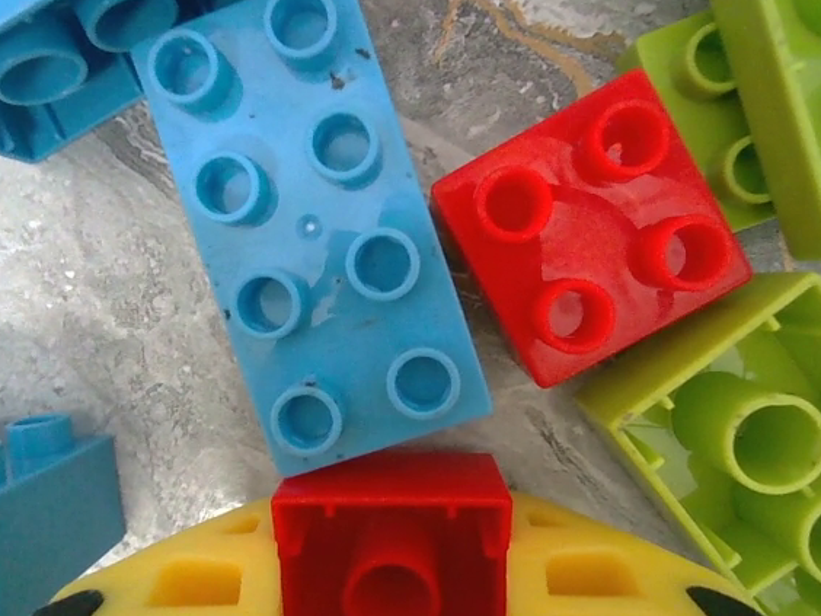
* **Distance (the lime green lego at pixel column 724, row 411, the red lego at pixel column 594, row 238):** 1 in
